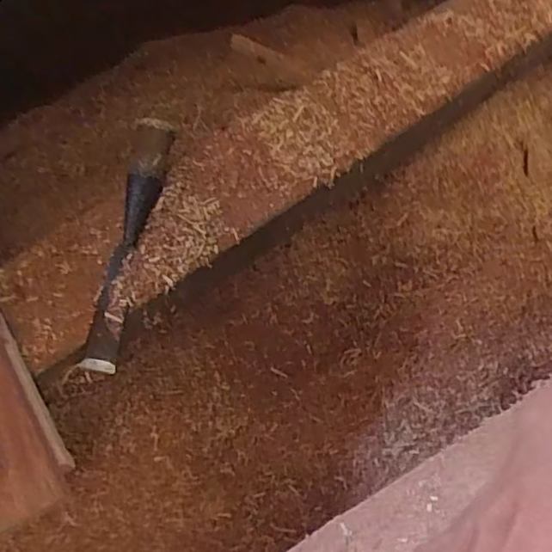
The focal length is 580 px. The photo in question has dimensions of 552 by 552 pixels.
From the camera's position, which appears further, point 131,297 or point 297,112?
point 297,112

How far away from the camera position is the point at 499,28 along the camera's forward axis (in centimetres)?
69.0

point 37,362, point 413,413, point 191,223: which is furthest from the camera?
point 413,413

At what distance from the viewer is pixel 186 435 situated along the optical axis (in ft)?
2.40

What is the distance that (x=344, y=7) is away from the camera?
1.30 metres

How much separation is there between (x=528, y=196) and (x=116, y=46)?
0.87m

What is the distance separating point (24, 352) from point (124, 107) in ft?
2.47

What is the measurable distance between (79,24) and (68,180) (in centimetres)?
33.6

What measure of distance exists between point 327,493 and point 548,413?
513 millimetres

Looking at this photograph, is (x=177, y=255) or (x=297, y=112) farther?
(x=297, y=112)

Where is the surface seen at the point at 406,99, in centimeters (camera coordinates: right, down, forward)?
(14.4, -19.5, 64.6)

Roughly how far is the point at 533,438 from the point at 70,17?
3.735ft

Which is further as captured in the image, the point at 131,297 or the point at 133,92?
the point at 133,92

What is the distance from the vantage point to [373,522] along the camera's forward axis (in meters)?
0.46

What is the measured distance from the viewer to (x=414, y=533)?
43.3 cm

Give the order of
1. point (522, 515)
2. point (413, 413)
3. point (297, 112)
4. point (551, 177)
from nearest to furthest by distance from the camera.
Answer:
point (522, 515) < point (297, 112) < point (413, 413) < point (551, 177)

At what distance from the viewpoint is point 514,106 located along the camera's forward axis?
1009 mm

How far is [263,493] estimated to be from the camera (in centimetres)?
68.9

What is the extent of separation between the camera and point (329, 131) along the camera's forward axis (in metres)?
0.62

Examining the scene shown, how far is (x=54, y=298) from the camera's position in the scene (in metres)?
0.52

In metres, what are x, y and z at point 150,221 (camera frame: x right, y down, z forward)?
(-0.119, -0.052, 0.555)

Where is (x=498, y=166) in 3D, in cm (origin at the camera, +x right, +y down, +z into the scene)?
(33.4, -16.5, 88.0)

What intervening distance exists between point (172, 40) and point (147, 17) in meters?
0.09
